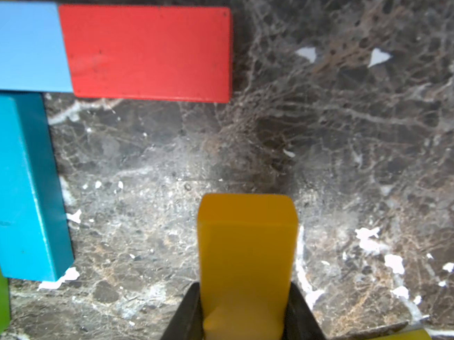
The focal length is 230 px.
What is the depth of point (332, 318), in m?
0.141
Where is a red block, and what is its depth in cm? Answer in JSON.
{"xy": [145, 52], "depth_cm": 8.4}
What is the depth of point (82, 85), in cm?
8.8
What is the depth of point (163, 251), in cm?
13.1
